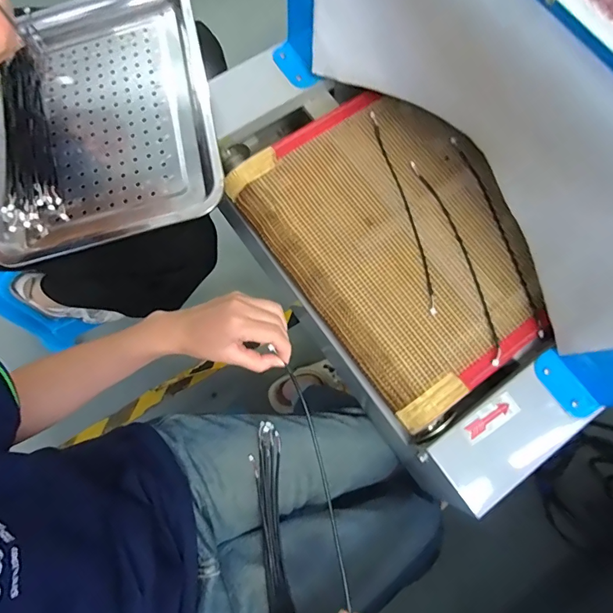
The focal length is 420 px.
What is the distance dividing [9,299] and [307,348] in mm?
639

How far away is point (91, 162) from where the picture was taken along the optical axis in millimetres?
538

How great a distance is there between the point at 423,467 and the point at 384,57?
549mm

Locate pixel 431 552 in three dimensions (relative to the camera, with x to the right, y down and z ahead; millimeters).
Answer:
(167, 328, 555)

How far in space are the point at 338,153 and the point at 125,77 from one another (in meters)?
0.31

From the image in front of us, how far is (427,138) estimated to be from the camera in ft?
1.84

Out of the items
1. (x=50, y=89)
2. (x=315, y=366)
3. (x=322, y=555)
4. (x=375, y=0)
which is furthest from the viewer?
(x=315, y=366)

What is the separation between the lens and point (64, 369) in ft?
1.27

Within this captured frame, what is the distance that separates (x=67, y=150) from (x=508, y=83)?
53.6 centimetres

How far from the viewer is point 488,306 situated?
506mm

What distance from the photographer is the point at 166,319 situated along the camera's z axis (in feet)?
1.30

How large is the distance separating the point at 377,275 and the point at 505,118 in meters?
0.22

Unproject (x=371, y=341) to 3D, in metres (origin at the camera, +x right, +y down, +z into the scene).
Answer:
(0.077, 0.042, 0.491)

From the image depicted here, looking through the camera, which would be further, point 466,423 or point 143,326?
point 466,423

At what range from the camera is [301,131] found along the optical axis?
552 millimetres

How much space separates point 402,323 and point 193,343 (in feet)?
0.81

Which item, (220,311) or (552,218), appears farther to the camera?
(552,218)

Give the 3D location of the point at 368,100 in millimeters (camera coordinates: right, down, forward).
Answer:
(85, -282, 569)

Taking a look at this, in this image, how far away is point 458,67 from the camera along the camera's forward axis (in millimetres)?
451

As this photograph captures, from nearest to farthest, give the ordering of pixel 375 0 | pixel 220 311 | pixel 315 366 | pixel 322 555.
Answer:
pixel 220 311 → pixel 375 0 → pixel 322 555 → pixel 315 366

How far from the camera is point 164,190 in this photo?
514 mm

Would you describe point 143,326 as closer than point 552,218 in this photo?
Yes

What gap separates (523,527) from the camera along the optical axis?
970 millimetres
